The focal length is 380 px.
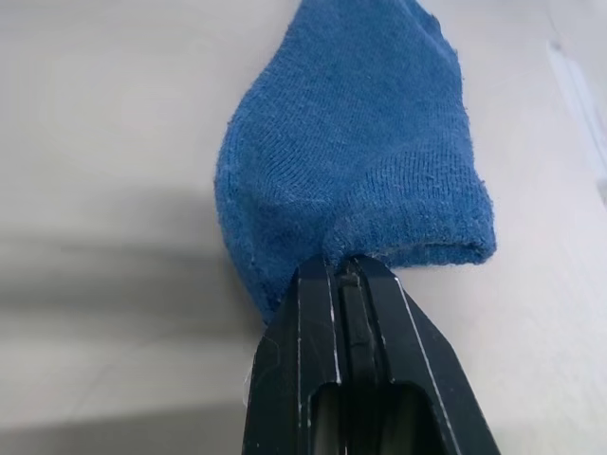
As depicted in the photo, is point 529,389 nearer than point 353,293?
No

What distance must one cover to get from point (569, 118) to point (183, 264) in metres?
0.273

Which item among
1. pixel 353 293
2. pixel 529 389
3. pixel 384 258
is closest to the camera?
pixel 353 293

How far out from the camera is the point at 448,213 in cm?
9.6

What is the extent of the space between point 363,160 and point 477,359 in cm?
7.8

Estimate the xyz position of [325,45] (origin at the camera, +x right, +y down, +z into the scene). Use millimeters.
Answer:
(10, -64, 132)

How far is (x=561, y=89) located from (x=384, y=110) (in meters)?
0.204

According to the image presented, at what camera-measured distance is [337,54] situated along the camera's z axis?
13.3 centimetres

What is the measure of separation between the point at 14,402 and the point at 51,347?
11mm

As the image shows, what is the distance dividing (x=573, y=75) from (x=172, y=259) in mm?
324

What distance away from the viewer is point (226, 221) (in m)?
0.094

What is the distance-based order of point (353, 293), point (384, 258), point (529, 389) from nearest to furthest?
point (353, 293) < point (384, 258) < point (529, 389)

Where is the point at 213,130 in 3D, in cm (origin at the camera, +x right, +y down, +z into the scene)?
(-2.3, -2.7, 10.2)

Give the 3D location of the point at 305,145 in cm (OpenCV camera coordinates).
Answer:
(0.2, -2.4, 11.2)

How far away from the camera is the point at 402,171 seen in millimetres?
107

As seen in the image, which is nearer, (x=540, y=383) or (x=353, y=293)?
(x=353, y=293)

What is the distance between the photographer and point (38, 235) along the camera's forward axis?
0.080 meters

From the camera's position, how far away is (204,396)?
8.4 cm

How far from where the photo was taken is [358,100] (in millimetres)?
130

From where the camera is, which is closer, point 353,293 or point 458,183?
point 353,293

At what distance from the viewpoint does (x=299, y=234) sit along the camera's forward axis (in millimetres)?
97

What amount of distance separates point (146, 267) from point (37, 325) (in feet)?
0.079

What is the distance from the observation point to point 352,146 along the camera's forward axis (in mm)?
119
